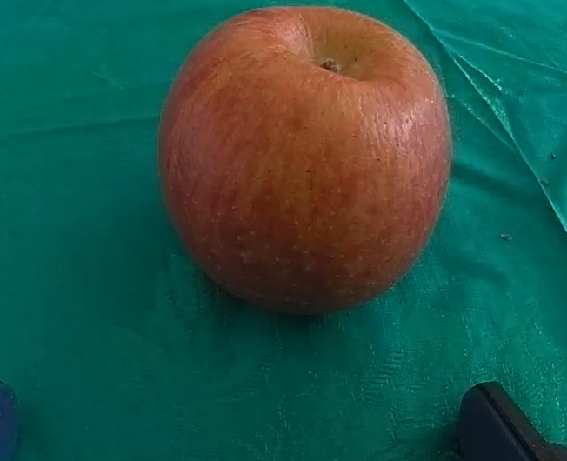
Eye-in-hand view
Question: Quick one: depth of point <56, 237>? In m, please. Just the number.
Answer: 0.136

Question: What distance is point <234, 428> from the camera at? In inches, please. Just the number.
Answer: 4.3

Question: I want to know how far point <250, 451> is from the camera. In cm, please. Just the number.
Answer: 10.7

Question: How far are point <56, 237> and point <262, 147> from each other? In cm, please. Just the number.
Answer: 7.6

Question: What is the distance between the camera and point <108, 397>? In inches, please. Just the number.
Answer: 4.4

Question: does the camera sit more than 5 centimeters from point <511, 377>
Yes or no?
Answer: Yes

